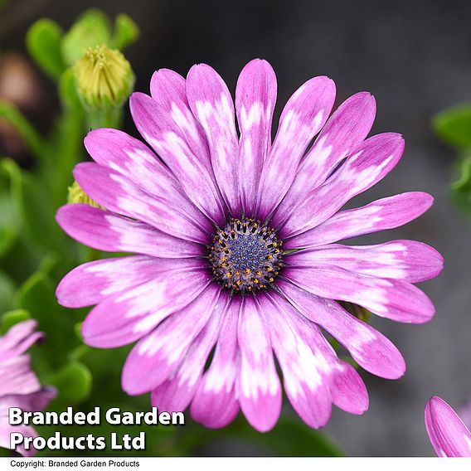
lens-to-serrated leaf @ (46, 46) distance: 22.0 cm
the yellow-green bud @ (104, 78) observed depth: 18.0 cm
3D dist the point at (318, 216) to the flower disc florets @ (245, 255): 1.7 cm
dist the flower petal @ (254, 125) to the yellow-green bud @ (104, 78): 3.0 cm
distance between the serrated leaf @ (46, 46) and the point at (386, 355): 10.5 cm
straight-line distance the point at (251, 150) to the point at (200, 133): 0.9 cm
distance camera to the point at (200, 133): 17.0 cm
